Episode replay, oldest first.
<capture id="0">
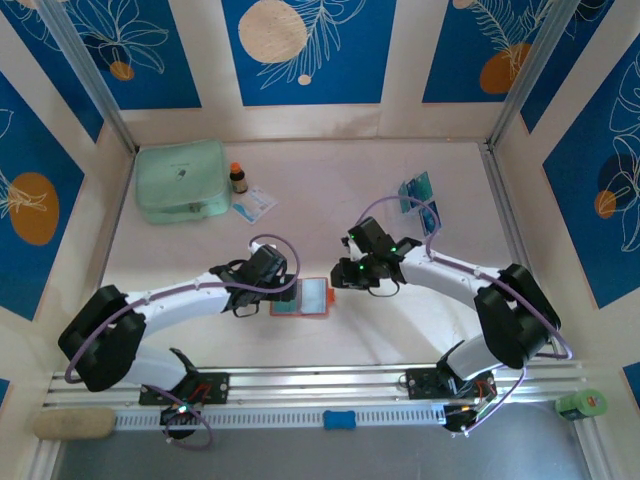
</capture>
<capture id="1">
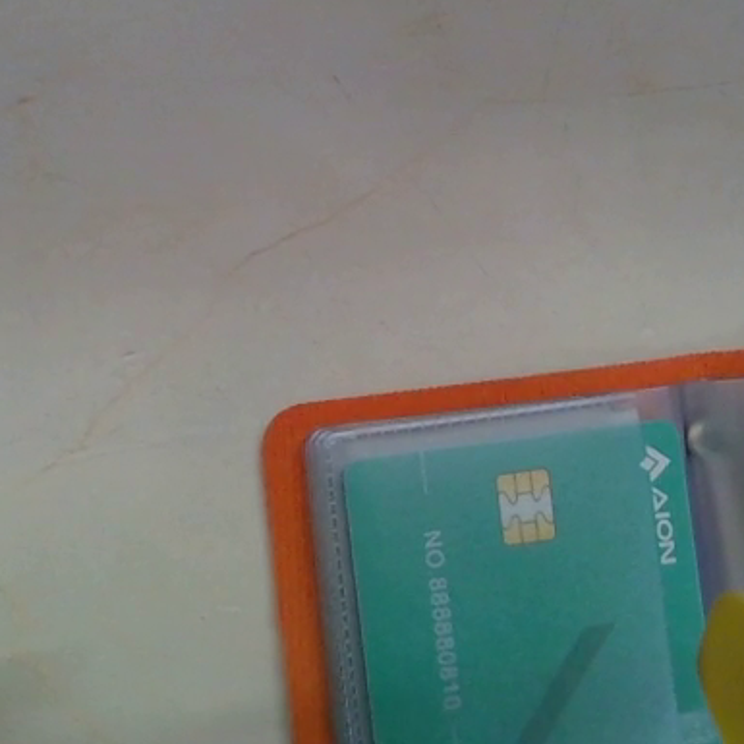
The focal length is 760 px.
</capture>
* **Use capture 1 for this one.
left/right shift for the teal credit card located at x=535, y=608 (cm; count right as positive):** 3.3
